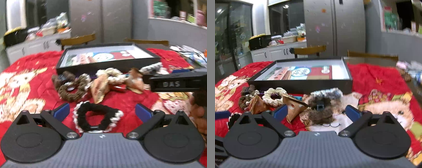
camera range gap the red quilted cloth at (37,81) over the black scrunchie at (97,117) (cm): 10.6
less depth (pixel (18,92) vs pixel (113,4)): pixel (18,92)
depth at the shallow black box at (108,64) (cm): 27.7
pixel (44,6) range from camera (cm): 149.0
